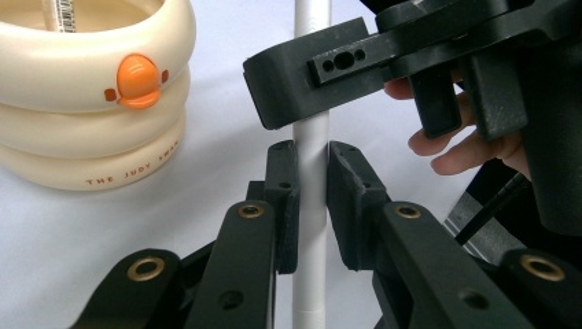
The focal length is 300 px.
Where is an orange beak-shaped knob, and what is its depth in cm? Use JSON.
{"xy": [139, 81], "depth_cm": 10.9}
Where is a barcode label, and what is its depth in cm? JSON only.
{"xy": [59, 15], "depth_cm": 13.0}
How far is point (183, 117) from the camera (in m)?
0.18
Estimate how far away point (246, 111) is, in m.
0.24
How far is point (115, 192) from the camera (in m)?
0.17
